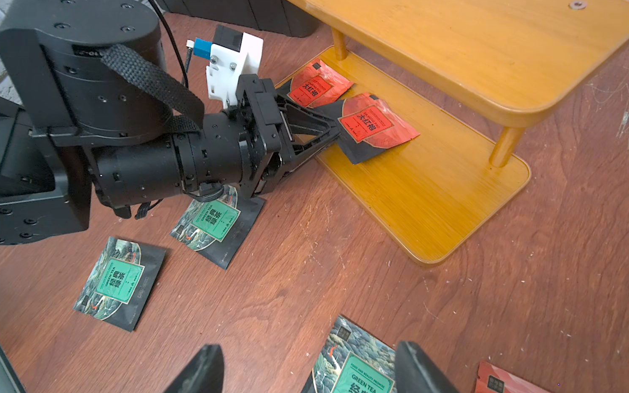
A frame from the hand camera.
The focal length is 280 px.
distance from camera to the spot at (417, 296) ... 24cm
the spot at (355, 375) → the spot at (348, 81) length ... 30cm
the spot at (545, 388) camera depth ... 20cm
